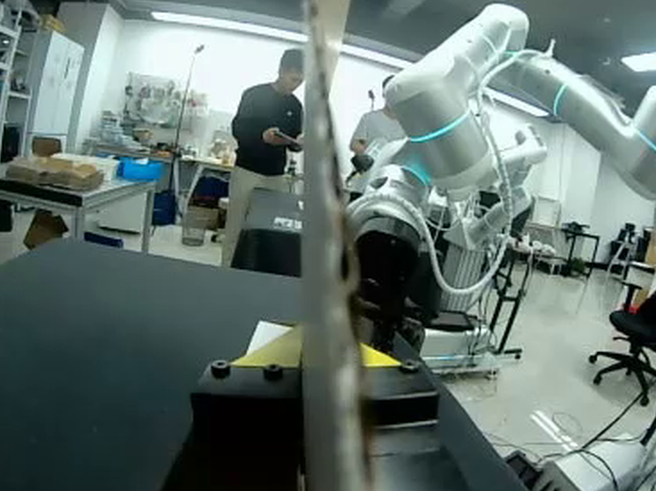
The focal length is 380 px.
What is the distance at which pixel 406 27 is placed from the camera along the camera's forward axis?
4.209 m

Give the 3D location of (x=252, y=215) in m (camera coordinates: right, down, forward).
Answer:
(-0.283, -0.112, 1.401)

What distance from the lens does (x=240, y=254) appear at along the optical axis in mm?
1250

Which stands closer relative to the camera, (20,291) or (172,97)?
(20,291)

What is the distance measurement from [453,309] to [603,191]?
5.122 meters

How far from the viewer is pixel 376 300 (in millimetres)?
401

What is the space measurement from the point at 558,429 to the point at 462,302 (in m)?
0.908

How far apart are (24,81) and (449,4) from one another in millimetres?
4881

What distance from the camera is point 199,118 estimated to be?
442.1cm

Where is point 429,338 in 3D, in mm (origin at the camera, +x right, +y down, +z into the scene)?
(483, 451, 1718)

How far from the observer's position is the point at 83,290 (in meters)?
0.504

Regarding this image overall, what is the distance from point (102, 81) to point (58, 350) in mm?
4763

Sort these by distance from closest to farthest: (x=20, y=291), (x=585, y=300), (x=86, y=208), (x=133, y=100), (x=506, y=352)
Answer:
(x=20, y=291) → (x=86, y=208) → (x=506, y=352) → (x=585, y=300) → (x=133, y=100)

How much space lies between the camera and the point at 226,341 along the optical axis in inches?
19.12

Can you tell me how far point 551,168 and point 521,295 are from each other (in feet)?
12.051

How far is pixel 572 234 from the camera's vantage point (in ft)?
14.943

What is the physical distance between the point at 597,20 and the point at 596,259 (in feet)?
13.051

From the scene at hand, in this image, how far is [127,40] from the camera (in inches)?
152.73

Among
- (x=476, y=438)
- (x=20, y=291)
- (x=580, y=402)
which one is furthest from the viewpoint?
(x=580, y=402)

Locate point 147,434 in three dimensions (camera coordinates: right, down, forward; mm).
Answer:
(-158, 177, 281)

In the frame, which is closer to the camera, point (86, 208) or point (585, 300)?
point (86, 208)

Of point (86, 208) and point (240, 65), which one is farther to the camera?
point (240, 65)

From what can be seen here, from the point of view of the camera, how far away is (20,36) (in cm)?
231.1
